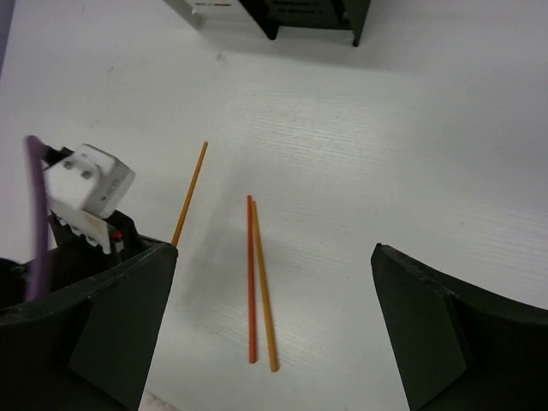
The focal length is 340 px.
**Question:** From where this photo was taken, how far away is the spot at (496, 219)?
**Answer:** 0.294 m

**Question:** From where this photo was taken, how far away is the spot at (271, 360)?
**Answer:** 0.364 m

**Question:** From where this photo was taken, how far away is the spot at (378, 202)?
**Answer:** 0.335 m

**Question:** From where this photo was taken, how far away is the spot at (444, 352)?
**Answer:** 0.085 m

